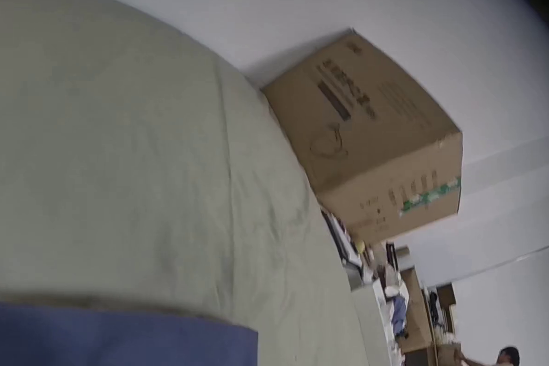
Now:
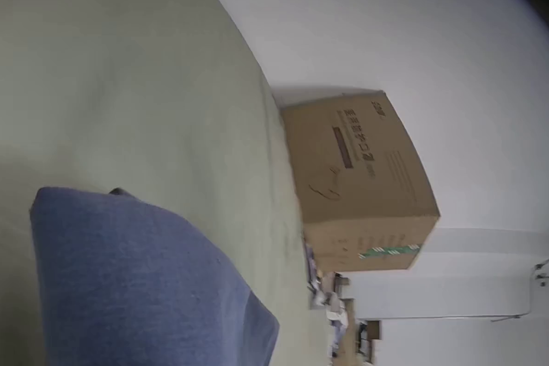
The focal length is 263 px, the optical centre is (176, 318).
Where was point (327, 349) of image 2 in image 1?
[386, 332]
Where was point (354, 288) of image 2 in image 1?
[412, 254]
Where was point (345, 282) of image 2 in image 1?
[402, 251]
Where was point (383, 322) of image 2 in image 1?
[454, 284]
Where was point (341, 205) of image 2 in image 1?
[352, 161]
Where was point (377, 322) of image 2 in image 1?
[449, 285]
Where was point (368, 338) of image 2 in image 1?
[442, 306]
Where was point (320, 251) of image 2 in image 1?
[353, 220]
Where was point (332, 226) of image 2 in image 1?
[350, 188]
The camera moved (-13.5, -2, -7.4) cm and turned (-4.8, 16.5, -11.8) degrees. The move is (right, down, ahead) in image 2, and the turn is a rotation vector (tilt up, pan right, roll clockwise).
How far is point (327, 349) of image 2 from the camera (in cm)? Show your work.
Same point in image 1: (386, 332)
Lens distortion: too large to triangulate
Depth ≈ 75.2 cm
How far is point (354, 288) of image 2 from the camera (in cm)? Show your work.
Same point in image 1: (412, 254)
Lens distortion: too large to triangulate
Depth ≈ 260.2 cm
